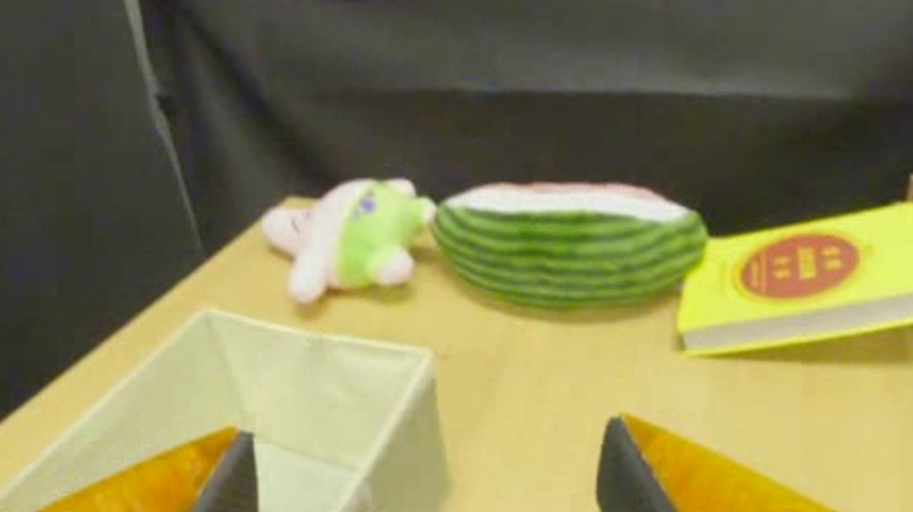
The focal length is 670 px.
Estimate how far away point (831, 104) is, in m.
0.736
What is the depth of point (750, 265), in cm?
64.5
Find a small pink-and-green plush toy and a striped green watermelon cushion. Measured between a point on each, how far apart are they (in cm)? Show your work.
Small pink-and-green plush toy: at (348, 232), depth ≈ 74.1 cm
Striped green watermelon cushion: at (571, 246), depth ≈ 64.5 cm
Gap in the image plane ≈ 23.1 cm
Depth gap = 74.1 - 64.5 = 9.6 cm
Straight-line distance = sqrt(gap in the image plane^2 + depth gap^2) = sqrt(23.1^2 + 9.6^2) = 25.0 cm
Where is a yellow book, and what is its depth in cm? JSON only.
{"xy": [808, 277], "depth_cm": 57.8}
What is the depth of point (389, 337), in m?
0.706
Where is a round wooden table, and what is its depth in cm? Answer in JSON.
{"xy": [901, 453], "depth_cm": 41.5}
